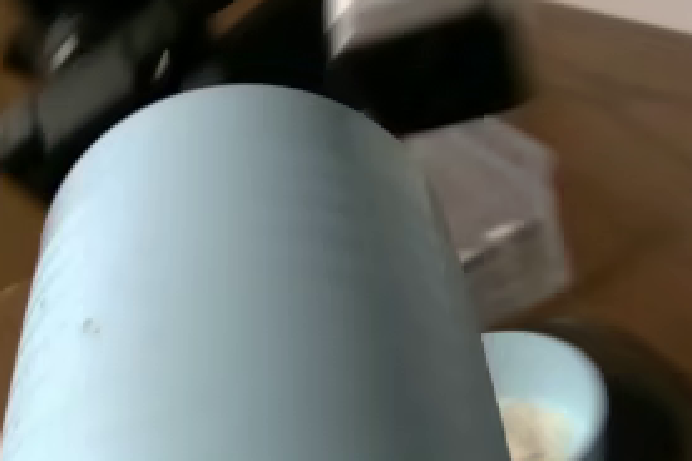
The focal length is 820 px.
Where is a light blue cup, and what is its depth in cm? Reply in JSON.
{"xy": [540, 372], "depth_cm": 45.3}
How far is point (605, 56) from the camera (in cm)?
75.5
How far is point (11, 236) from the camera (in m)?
1.014
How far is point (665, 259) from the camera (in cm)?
51.4
